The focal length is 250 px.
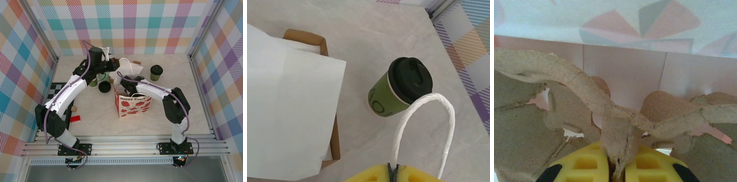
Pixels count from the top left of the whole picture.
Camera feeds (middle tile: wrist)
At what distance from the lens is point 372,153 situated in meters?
0.454

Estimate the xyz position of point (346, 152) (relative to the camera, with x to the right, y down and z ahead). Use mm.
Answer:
(-37, 103, 429)

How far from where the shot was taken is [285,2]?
49.9 cm

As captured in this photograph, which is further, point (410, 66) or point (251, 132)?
point (410, 66)

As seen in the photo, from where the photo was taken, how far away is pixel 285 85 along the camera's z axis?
37.8cm

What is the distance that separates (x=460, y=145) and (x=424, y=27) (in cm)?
34.7

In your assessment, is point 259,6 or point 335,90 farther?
point 259,6

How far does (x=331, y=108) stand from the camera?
378 mm

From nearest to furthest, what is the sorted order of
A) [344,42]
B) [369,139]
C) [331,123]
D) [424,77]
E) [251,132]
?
[251,132] < [331,123] < [424,77] < [369,139] < [344,42]

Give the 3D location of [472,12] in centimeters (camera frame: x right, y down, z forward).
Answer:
(31.1, -23.4, 72.2)

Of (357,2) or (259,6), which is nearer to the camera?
(259,6)

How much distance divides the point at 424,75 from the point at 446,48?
43.1 cm

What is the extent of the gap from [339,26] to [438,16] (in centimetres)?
39.6

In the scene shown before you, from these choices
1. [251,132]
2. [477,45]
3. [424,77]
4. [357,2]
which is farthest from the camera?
[477,45]

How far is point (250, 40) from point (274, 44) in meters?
0.034

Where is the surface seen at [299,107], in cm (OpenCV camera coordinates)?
(-9.7, 2.3, 36.6)

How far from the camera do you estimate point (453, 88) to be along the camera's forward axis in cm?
66.2

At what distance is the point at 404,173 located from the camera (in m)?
0.083

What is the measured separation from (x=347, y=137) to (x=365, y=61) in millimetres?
176

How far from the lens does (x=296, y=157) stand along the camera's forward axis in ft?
1.061

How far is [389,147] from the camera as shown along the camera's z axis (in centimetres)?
47.7

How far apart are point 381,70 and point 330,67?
16.9cm

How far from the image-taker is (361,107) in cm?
48.4
